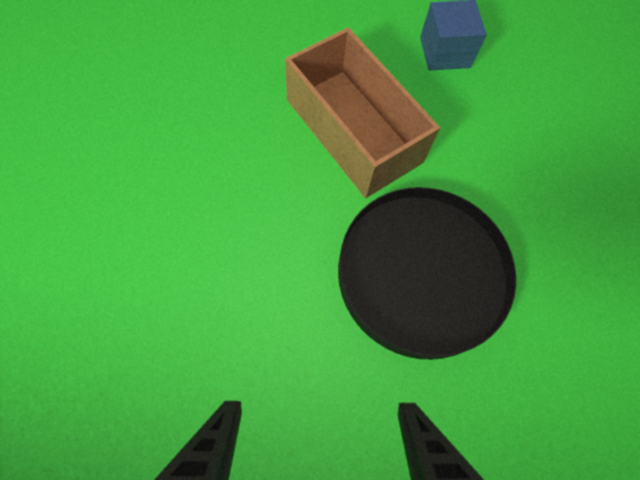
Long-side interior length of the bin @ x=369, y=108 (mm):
108
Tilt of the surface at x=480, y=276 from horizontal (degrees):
0
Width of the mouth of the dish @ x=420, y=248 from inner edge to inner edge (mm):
123
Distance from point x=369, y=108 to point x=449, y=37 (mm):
86
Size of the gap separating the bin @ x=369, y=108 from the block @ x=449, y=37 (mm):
64
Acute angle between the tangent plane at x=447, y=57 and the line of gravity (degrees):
0
